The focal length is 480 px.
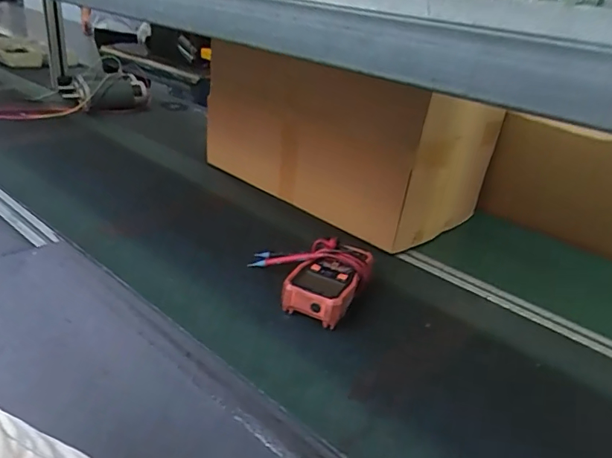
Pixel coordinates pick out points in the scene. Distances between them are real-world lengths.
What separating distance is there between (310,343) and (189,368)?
0.16 metres

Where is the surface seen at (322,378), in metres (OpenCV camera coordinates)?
(0.019, 0.179, 0.579)

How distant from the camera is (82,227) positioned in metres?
0.84

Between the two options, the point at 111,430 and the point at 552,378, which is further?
the point at 552,378

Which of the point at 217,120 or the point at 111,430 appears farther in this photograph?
the point at 217,120

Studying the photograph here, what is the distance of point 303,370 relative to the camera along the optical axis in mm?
588

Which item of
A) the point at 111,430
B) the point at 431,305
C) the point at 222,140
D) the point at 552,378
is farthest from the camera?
the point at 222,140

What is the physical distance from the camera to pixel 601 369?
66.0 cm

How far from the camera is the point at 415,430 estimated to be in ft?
1.72

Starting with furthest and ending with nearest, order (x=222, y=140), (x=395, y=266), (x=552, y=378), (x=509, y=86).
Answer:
1. (x=222, y=140)
2. (x=395, y=266)
3. (x=552, y=378)
4. (x=509, y=86)

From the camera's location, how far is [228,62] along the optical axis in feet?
2.98

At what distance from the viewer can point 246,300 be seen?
711 millimetres

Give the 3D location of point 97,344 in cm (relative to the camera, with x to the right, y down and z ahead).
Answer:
(-25.4, 14.1, 58.9)

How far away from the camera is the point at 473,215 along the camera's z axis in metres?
1.08

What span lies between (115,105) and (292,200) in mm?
822

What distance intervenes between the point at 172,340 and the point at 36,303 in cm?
20.1

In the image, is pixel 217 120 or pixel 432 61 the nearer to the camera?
pixel 432 61

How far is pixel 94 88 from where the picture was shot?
1.51m

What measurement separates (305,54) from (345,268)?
16.13 inches

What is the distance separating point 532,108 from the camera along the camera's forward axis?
28.6cm

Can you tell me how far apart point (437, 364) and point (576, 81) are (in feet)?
1.50

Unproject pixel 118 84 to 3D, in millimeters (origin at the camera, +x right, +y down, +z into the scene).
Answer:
(-604, -467, 1564)

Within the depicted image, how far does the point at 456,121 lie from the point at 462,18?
51.8cm
